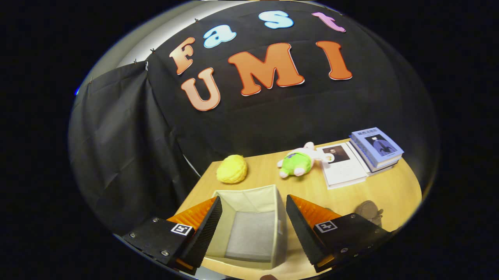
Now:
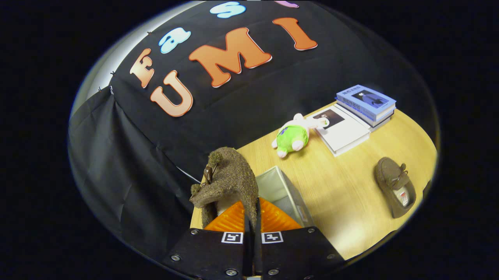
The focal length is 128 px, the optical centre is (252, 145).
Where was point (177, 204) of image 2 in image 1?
[171, 189]
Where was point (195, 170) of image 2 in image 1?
[199, 164]
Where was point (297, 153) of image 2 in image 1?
[297, 177]
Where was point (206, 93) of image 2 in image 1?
[233, 98]
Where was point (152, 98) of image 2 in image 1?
[182, 87]
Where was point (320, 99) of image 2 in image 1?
[337, 132]
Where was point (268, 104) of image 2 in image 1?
[287, 123]
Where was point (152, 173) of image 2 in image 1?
[157, 154]
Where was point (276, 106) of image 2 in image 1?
[294, 128]
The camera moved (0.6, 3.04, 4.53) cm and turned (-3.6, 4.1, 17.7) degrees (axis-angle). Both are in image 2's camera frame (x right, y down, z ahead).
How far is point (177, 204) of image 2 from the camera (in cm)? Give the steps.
In image 1: (171, 189)
Lens distortion: too large to triangulate
Estimated depth ≈ 78.6 cm
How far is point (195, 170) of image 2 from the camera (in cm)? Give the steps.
In image 1: (199, 164)
Lens distortion: too large to triangulate
Estimated depth ≈ 108.8 cm
